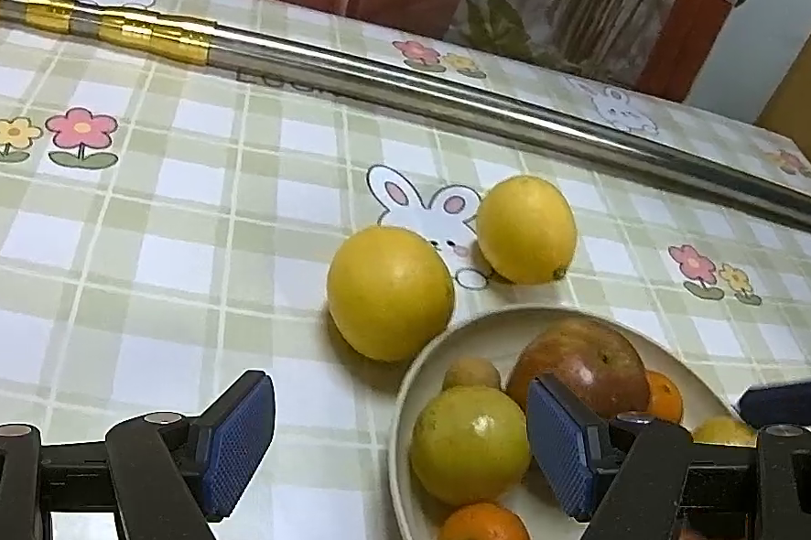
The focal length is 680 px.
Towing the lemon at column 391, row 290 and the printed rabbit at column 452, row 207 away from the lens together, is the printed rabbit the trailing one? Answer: No.
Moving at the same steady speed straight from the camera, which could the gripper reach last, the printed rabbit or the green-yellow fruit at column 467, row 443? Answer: The printed rabbit.
